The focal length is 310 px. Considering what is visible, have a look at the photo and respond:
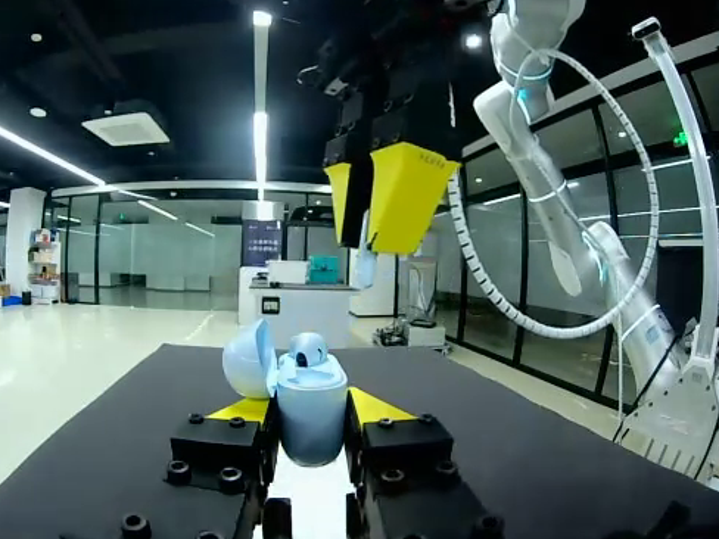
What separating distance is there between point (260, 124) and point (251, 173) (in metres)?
1.629

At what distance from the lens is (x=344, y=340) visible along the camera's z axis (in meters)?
2.657

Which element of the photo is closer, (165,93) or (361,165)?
(361,165)

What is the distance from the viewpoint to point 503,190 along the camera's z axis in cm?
309.9

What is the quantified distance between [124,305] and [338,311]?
365.4 cm

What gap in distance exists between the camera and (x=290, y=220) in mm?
4503

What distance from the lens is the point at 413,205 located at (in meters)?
0.102

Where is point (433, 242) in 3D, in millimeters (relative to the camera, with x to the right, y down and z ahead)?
(979, -356, 3989)

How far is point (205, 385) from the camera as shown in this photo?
459 mm

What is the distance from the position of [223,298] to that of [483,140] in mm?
4080

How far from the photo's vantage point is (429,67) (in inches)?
3.64

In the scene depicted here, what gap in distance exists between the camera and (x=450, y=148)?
0.095 m

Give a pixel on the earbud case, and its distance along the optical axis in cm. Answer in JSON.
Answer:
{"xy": [314, 418], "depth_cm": 9.5}

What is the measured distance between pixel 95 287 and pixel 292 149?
382.9 cm

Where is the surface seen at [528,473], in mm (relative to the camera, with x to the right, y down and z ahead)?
(183, 206, 234)

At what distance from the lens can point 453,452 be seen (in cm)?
29.8

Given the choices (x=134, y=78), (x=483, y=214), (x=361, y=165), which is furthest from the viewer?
(x=483, y=214)

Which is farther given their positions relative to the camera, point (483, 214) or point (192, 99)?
point (483, 214)
